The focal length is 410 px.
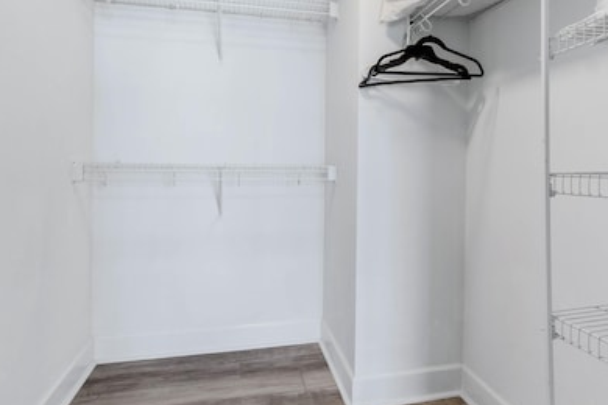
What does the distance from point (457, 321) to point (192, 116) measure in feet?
6.21

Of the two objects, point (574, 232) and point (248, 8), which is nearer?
point (574, 232)

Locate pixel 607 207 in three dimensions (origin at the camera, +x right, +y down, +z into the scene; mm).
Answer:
(973, 17, 1233)

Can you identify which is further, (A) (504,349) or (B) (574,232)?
(A) (504,349)

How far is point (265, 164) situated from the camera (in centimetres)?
263

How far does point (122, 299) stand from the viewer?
260 cm

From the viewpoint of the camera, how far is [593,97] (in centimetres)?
125

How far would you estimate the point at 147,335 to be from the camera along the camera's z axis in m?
2.64

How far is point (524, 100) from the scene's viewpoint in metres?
1.58

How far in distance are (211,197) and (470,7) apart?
1.79m

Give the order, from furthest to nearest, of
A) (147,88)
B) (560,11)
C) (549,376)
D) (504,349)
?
(147,88) → (504,349) → (560,11) → (549,376)

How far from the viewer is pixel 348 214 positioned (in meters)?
2.12

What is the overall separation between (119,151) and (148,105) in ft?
1.05

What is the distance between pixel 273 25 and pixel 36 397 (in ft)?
7.19

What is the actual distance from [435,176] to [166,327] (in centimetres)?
183

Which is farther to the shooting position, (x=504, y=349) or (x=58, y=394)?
(x=58, y=394)

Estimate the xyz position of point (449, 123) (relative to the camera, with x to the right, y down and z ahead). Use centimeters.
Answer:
(73, -40, 197)

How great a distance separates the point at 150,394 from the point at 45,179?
1164 mm

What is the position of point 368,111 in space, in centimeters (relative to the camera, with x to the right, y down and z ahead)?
(31, -44, 191)

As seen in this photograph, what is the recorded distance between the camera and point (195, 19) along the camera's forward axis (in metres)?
2.48

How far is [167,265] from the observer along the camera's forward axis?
2.62 metres

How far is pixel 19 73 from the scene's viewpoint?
165 cm

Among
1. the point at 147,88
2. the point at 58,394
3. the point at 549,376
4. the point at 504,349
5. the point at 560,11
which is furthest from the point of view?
the point at 147,88
